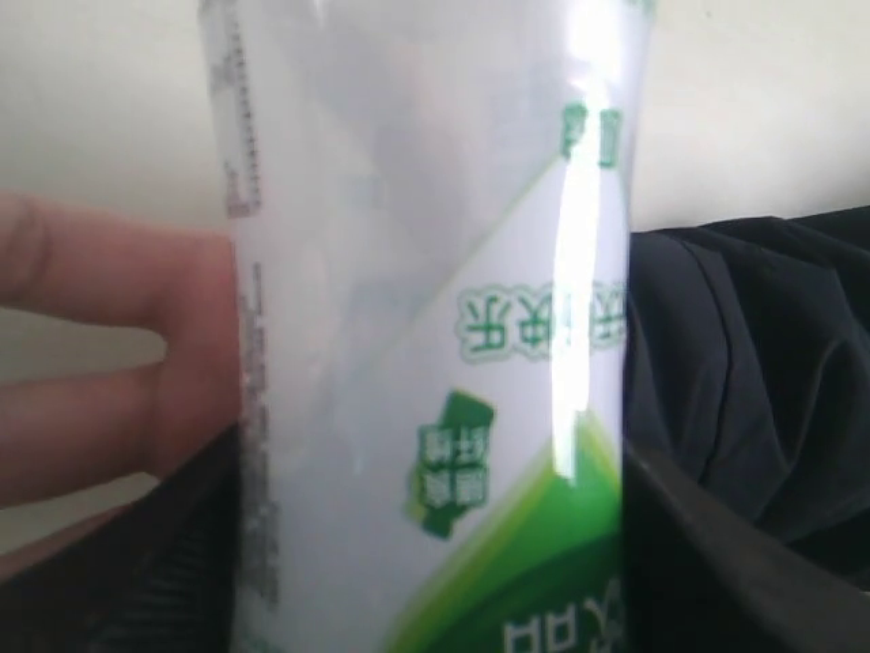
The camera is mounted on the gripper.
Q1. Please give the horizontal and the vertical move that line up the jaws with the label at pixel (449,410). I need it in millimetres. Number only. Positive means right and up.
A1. [0, 33]

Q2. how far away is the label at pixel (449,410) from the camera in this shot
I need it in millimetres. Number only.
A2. 76

